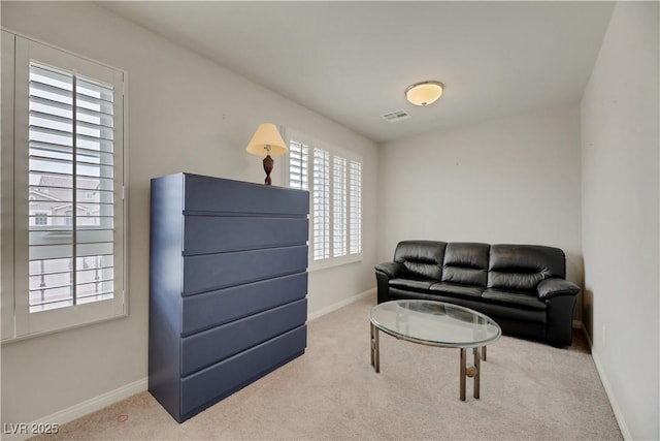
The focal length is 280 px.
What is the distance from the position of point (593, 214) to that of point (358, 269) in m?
2.79

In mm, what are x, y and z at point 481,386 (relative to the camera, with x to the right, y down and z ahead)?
(1126, 1238, 2066)

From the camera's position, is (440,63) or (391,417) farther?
(440,63)

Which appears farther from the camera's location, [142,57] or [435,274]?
[435,274]

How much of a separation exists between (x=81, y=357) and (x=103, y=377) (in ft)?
0.66

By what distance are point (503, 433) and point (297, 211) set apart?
2.06 metres

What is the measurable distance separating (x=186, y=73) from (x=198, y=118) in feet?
1.14

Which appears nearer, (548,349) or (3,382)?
(3,382)

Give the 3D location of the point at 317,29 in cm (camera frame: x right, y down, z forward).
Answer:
(-9, -138, 200)

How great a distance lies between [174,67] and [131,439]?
252 centimetres

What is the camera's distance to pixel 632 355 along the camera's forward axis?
1.54 m

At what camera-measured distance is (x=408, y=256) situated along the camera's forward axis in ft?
13.5

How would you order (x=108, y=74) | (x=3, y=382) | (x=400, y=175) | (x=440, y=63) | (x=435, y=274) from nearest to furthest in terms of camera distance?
(x=3, y=382) < (x=108, y=74) < (x=440, y=63) < (x=435, y=274) < (x=400, y=175)

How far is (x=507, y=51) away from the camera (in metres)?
2.22

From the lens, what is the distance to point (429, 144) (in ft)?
14.3

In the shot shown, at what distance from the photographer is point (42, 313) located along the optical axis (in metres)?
1.58

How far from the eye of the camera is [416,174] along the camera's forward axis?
14.7 ft

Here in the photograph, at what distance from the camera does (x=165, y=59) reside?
2.13m

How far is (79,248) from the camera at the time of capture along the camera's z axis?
66.8 inches

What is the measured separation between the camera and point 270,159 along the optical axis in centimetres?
238

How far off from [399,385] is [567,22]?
9.30ft

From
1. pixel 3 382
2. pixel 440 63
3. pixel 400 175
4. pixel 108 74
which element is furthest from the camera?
pixel 400 175

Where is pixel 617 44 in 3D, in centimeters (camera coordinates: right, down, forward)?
(187, -114, 180)
